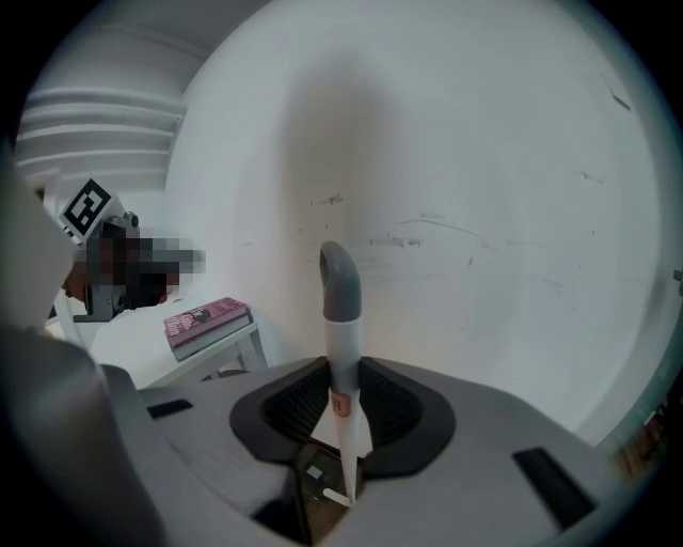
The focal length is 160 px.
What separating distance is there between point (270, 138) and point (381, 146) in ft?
0.914

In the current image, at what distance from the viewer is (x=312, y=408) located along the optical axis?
78 millimetres

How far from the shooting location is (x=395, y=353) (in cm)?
29.4

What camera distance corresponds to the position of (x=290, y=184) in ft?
1.006

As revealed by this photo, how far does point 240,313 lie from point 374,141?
552 mm

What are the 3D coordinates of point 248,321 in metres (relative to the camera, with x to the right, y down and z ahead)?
(-0.305, 0.147, 0.466)

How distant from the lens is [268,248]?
374 millimetres

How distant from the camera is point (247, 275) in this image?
0.438 meters

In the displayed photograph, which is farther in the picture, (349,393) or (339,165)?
(339,165)

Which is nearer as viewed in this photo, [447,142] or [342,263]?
[342,263]

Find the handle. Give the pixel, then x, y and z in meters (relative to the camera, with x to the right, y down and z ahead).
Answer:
(342, 343), at (-0.001, 0.042, 0.095)

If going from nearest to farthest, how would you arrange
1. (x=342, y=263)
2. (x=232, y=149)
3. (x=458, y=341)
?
(x=342, y=263)
(x=458, y=341)
(x=232, y=149)

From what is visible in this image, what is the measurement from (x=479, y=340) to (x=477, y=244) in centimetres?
16.6

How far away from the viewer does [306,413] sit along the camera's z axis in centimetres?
7.3

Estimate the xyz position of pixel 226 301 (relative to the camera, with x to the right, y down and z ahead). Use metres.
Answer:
(-0.402, 0.092, 0.485)

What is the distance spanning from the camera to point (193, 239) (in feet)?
1.933

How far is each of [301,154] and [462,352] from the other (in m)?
0.493

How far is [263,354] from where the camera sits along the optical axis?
0.506 metres
